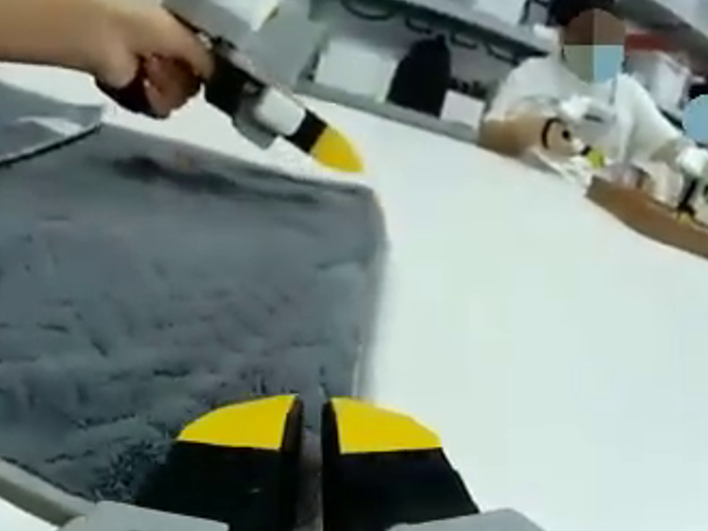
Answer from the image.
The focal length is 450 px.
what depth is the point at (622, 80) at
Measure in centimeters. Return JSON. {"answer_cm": 116.8}
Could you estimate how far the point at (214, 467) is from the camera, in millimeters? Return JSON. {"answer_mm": 81}
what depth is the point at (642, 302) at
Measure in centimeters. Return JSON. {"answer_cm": 36.4}
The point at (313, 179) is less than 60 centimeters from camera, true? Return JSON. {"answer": true}
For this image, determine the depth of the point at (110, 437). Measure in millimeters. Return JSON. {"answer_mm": 109}
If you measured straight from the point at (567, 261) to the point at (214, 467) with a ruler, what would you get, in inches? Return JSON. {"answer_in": 16.0}
